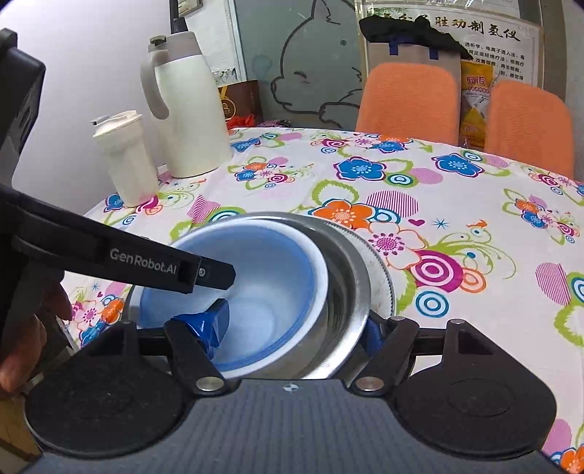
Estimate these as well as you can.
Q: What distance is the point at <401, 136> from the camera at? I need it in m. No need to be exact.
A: The camera is 0.84 m from the point at <401, 136>.
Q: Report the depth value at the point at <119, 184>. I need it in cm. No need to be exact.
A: That's 37 cm.
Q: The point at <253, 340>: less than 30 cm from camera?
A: yep
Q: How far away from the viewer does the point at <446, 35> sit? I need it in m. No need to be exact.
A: The point at <446, 35> sits about 0.86 m away.
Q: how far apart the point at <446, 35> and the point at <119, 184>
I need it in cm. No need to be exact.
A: Roughly 142 cm.
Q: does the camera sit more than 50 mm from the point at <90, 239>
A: yep
